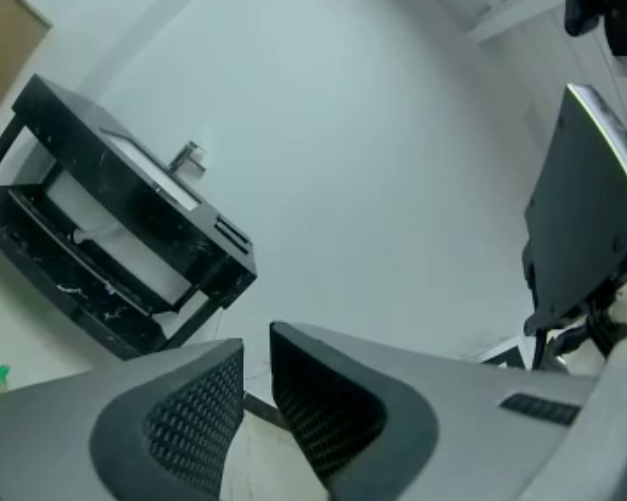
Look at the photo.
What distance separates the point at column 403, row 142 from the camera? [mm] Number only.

1355

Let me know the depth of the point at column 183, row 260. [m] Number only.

0.712

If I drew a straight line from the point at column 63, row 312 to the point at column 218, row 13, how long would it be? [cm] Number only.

147.0

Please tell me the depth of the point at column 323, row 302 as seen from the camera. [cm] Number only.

146.5

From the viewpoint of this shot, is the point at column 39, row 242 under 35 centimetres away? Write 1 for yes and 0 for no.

0

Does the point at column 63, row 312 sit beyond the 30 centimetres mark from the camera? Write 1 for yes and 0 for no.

1

